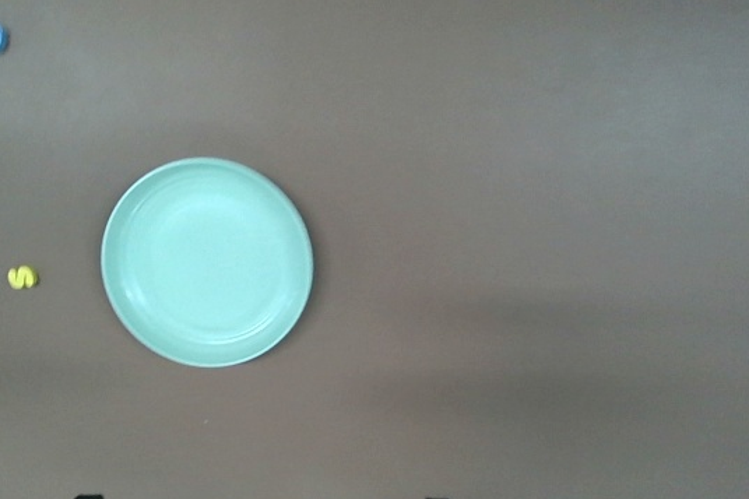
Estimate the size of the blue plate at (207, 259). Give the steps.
Actual size ≈ 19.9 cm
Opposite edges: (102, 262), (312, 262)
Size in the image = 312 − 102 = 210 px
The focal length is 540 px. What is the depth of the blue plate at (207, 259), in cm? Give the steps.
Distance from the camera = focal length × actual size ÷ size in the image = 540 × 19.9 ÷ 210 = 51.2 cm
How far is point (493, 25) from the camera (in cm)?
47.5
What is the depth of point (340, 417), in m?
0.574
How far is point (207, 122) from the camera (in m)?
0.501
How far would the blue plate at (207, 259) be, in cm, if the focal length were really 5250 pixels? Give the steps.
Distance from the camera = focal length × actual size ÷ size in the image = 5250 × 19.9 ÷ 210 = 497.5 cm
